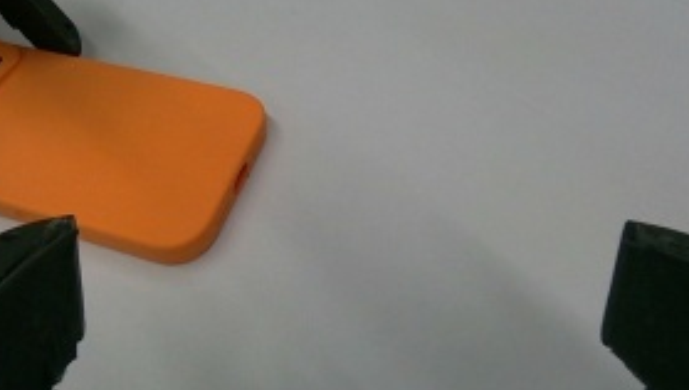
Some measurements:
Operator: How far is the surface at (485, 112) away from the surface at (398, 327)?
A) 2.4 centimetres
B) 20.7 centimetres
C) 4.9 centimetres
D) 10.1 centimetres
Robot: D
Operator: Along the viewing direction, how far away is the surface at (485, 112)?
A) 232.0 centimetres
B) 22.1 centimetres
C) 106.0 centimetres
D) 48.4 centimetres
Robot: B
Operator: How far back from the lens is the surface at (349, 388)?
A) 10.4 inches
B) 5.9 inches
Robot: B
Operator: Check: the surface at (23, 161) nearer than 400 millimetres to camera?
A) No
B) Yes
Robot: B
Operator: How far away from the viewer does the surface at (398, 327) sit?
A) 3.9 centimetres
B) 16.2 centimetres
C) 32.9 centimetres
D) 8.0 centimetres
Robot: B
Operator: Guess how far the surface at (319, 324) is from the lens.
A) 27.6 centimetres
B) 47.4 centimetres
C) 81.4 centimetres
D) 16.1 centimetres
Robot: D
